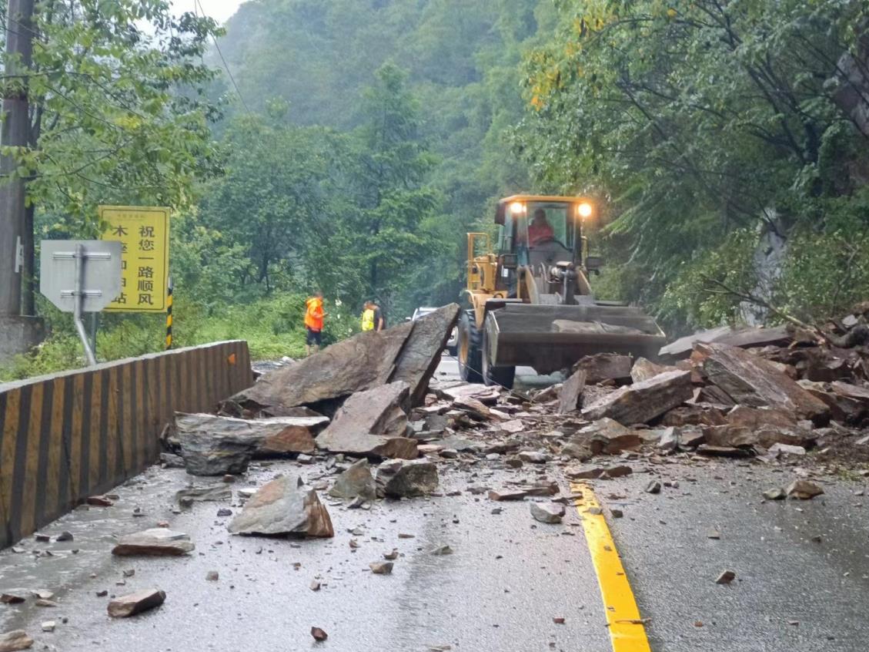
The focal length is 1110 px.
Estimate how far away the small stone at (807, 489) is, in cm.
834.4
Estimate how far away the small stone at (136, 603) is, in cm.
509.4
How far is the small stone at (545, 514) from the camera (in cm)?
744.5
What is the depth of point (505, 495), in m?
8.195
